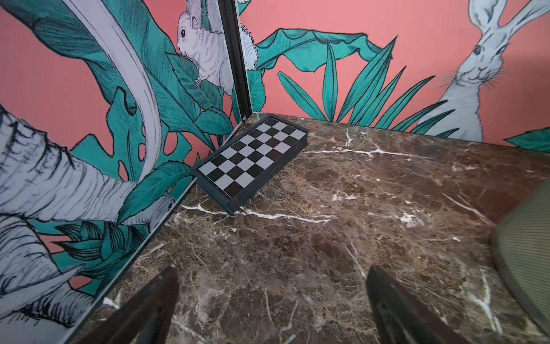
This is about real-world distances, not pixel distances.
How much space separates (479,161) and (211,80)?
60.8 centimetres

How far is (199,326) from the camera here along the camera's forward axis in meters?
0.244

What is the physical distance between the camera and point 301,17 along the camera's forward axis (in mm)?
433

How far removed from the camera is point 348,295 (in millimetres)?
253

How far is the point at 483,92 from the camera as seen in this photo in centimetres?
40.3

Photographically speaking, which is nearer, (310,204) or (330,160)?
(310,204)

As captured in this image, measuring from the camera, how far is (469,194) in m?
0.340

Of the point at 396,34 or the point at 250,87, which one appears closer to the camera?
the point at 396,34

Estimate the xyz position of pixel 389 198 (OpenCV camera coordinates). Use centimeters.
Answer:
(21.7, 5.3, 35.0)

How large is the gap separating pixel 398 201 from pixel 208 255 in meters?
0.337

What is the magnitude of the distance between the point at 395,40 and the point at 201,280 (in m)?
0.555

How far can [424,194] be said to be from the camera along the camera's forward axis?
349 millimetres

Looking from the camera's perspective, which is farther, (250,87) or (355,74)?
(250,87)

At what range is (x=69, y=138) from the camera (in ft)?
0.806

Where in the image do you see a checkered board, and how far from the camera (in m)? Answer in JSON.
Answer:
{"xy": [253, 157], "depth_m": 0.399}

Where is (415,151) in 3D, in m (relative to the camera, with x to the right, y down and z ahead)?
(0.323, -0.031, 0.426)

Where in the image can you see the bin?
[523,253]

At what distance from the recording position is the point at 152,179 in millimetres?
370

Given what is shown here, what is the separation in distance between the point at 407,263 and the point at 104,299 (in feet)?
1.416
